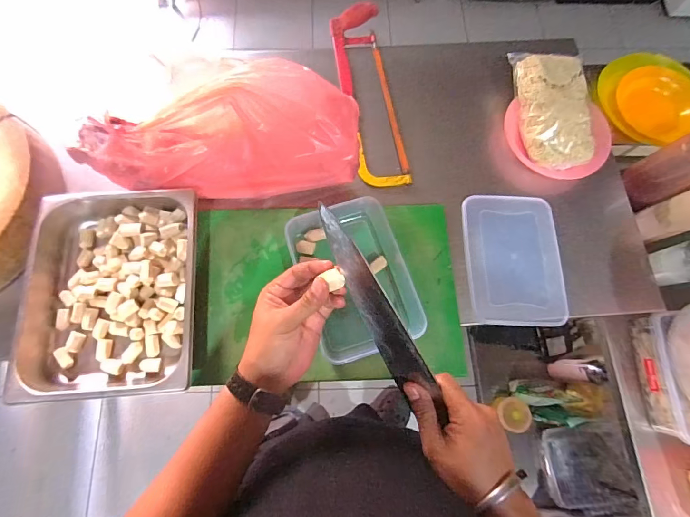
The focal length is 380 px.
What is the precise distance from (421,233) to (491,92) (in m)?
0.350

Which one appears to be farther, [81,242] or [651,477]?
[651,477]

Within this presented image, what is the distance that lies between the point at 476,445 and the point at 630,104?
0.823m

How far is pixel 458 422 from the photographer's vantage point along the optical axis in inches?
14.84

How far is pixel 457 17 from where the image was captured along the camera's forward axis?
6.148 feet

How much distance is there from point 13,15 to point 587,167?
98.38 inches

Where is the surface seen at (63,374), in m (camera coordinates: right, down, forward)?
(-0.446, 0.181, 0.577)

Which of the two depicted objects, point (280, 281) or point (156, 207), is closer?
point (280, 281)

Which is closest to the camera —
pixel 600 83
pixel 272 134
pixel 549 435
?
pixel 272 134

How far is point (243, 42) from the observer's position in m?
1.686

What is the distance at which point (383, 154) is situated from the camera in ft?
2.388

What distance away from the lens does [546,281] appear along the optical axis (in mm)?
680

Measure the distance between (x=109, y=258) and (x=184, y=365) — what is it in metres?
0.232

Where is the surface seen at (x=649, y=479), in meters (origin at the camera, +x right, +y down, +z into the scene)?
(0.522, 0.377, 0.710)

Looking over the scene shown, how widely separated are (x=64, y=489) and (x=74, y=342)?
1.076 meters

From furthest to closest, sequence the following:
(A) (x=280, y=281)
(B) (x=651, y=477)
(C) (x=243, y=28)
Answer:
(C) (x=243, y=28)
(B) (x=651, y=477)
(A) (x=280, y=281)

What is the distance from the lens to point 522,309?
66.5 centimetres

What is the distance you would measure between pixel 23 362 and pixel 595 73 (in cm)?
117.4

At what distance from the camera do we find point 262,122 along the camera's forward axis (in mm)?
560

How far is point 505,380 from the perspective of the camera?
1364 mm

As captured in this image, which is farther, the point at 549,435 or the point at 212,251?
the point at 549,435

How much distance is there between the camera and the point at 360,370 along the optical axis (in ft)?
1.979

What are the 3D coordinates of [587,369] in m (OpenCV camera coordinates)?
(0.718, 0.327, 1.197)
